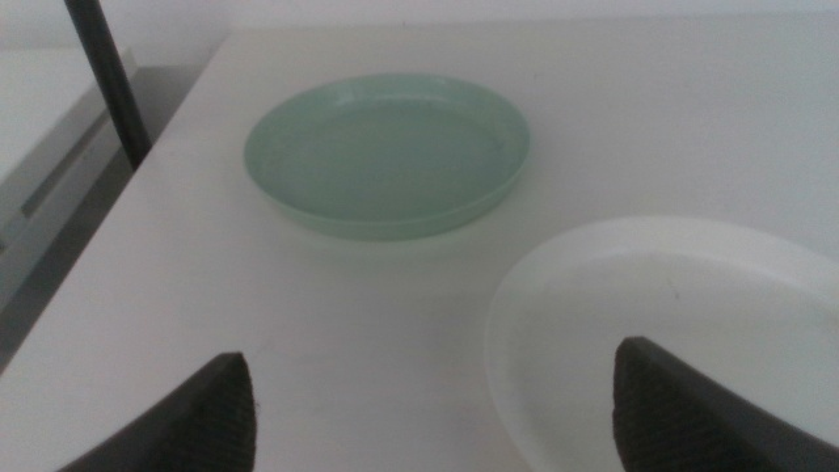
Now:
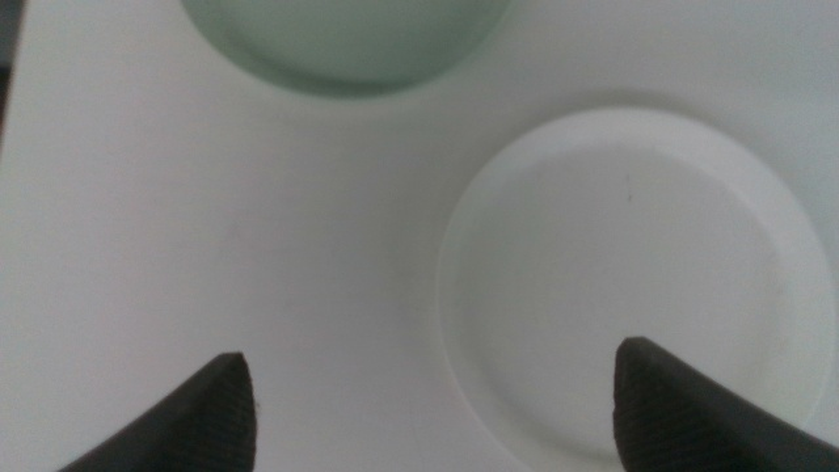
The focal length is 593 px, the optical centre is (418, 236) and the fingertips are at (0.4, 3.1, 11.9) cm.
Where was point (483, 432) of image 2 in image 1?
out of view
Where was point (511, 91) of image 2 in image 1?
[537, 228]
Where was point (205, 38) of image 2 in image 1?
[268, 207]
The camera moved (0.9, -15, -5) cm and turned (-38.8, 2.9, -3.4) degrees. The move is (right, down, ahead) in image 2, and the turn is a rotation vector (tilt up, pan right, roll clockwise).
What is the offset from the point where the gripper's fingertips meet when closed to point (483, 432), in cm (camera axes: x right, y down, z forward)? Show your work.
Same point in image 1: out of view, so can't triangulate
Depth: about 28.5 cm
Right of the camera = (x - centre x) * depth / focal length = (483 - 418) * 28.5 / 593 = 3.1 cm
Down from the camera = (y - centre y) * depth / focal length = (432 - 236) * 28.5 / 593 = 9.4 cm
Offset = (right, down, depth) - fingertips = (3.1, 9.4, 28.5) - (0.4, 3.1, 11.9) = (2.7, 6.3, 16.6) cm
Would closing now pinch that exact spot? no
